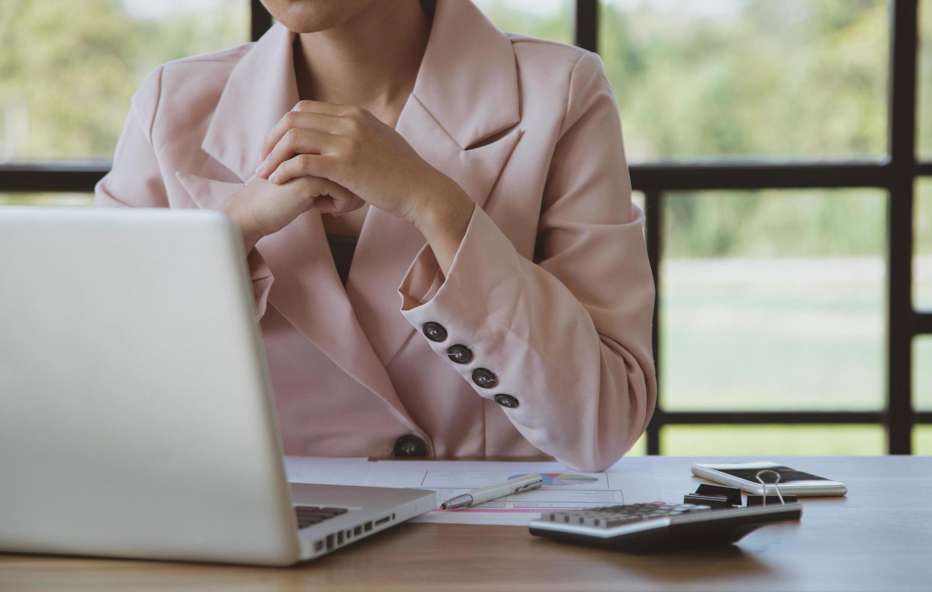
Prompt: Sanity check: how long is the calculator near <661, 524> really? Reply in plain English.
Response: Maybe 17.7 cm.

Prompt: Guess how far the white smartphone near <754, 487> is from the lens. Reply in plain English.
Response: 118.5 cm or so.

Prompt: Which of these is closer to the viewer: the calculator near <661, 524> or the pen near <494, 492>? Reply in plain English.
Response: The calculator, by the look of it.

Prompt: For a two-finger grasp, how wide is the pen near <494, 492>? Reply in plain English.
Response: Approximately 1.0 cm.

Prompt: Can you see whether the laptop keyboard near <314, 514> or the blazer sleeve near <559, 296> is farther from the camera? Reply in plain English.
Response: The blazer sleeve is further.

